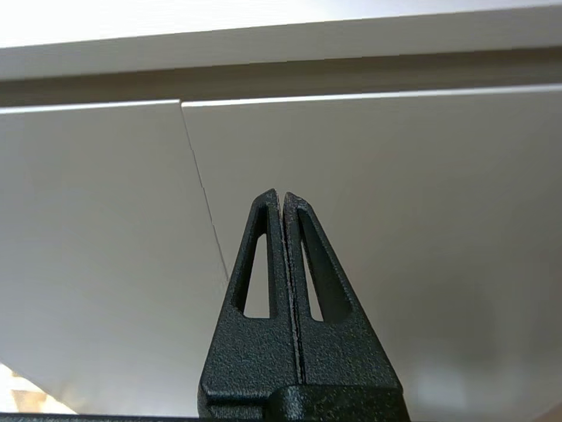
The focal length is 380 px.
(1) Work out whether the spot at (240, 131) or the spot at (24, 176) is the more distant one.
Solution: the spot at (24, 176)
(2) What's the range from the camera to the spot at (172, 324)?
Solution: 55.6 centimetres
(3) How far back from the lens is the spot at (446, 329)?
Solution: 49.2 centimetres
(4) For the spot at (424, 282) and the spot at (545, 199), how much farther from the camera is the first?
Solution: 9.4 centimetres
(5) How far is it from the spot at (545, 199) over to the spot at (124, 33)?
Solution: 35.6 centimetres
(6) How far does the camera sit from the spot at (124, 33)?
Solution: 25.3 centimetres
